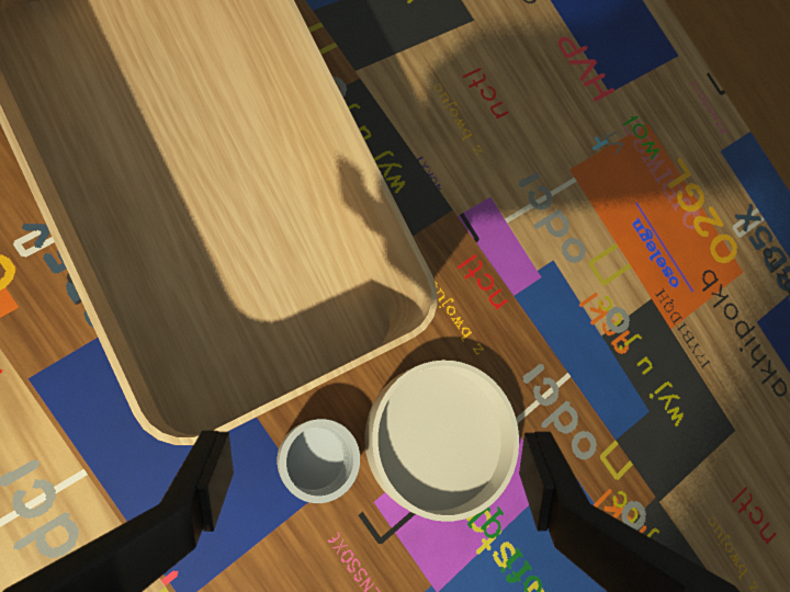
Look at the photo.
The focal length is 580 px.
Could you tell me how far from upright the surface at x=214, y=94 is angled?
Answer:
90°
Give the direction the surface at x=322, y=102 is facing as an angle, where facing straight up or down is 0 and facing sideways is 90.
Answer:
90°
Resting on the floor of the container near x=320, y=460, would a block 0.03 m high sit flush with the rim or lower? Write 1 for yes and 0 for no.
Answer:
0
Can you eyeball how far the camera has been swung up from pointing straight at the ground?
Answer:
20°
